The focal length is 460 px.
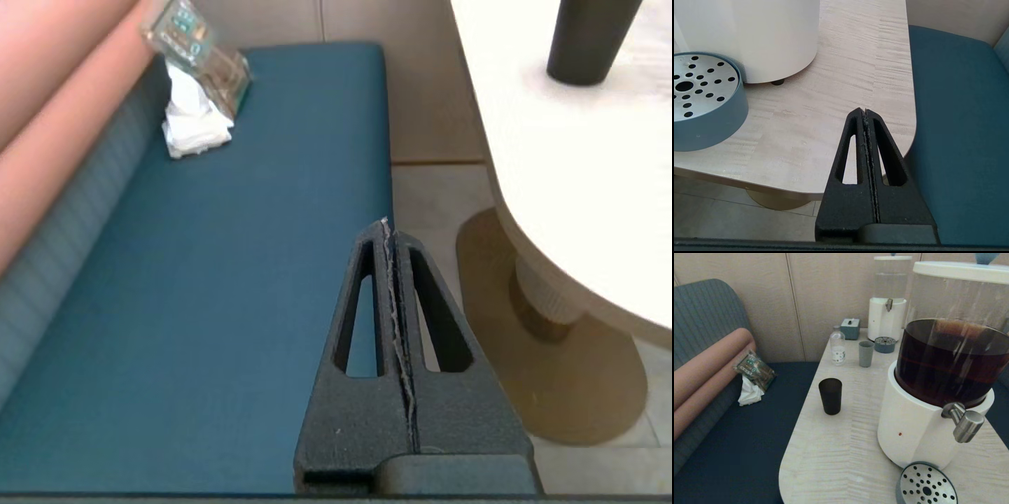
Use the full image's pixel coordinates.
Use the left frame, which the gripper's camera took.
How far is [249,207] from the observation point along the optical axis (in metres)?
0.816

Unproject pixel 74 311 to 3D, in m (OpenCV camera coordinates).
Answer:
(-0.385, 0.087, 0.681)

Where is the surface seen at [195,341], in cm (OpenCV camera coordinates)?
(-19.3, 12.1, 62.9)

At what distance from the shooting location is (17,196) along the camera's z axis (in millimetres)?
581

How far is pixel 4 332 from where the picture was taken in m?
0.595

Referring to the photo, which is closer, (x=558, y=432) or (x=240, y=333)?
(x=240, y=333)

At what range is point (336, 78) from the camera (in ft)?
3.674

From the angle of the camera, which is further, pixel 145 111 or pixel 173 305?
pixel 145 111

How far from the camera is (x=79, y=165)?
763 millimetres

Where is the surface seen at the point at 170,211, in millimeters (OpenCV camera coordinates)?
(-294, -72, 821)

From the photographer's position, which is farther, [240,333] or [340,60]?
[340,60]

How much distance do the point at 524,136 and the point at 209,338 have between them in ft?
1.520

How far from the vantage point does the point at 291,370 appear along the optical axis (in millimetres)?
588

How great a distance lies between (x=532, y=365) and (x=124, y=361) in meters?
0.838

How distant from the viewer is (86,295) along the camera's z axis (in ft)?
2.291

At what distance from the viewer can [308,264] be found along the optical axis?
0.711 metres

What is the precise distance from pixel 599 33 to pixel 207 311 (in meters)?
0.572

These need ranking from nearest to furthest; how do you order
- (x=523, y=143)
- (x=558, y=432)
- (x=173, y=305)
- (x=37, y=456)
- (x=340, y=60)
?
(x=523, y=143), (x=37, y=456), (x=173, y=305), (x=558, y=432), (x=340, y=60)

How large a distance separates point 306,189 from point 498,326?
59.2 centimetres

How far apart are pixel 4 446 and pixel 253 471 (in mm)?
307

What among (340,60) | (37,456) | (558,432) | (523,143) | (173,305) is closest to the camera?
(523,143)

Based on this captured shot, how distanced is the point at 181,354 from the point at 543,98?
53.2 cm

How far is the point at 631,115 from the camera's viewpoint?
0.437 meters
